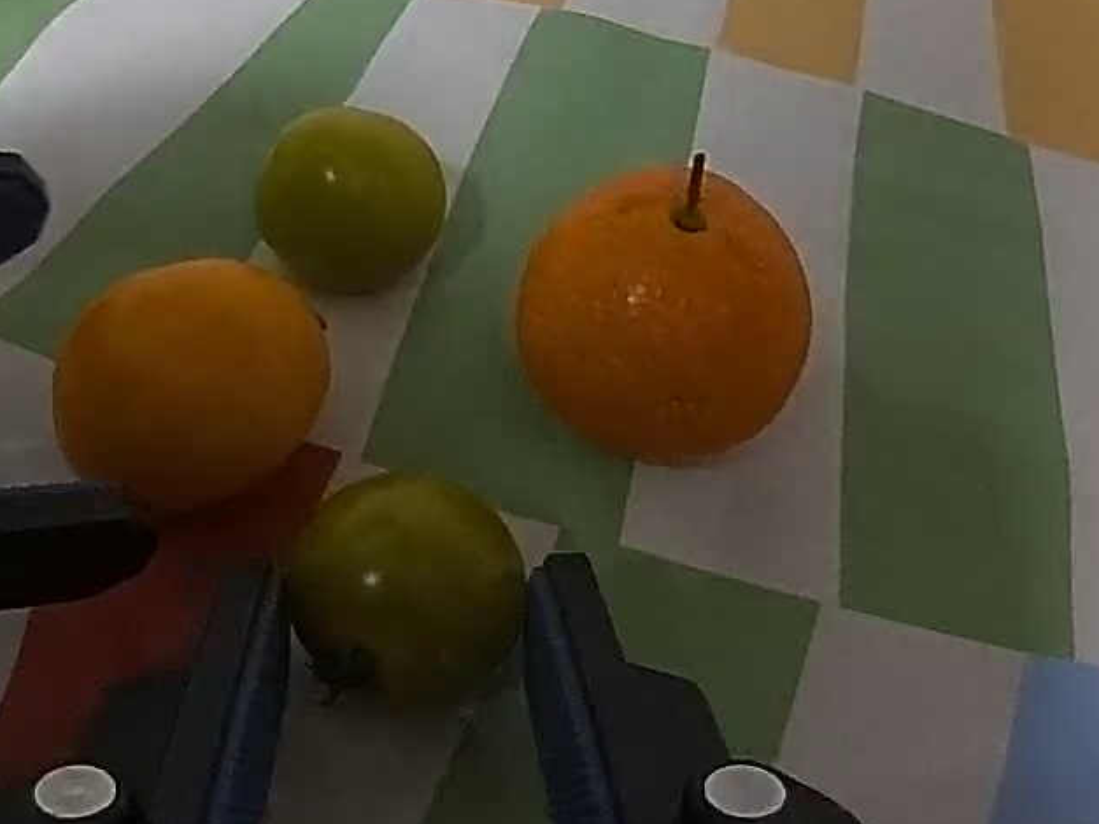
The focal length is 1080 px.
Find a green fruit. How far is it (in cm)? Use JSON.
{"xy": [407, 582], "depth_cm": 11.3}
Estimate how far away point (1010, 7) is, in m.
0.231
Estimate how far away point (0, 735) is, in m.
0.125
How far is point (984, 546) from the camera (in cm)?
14.0
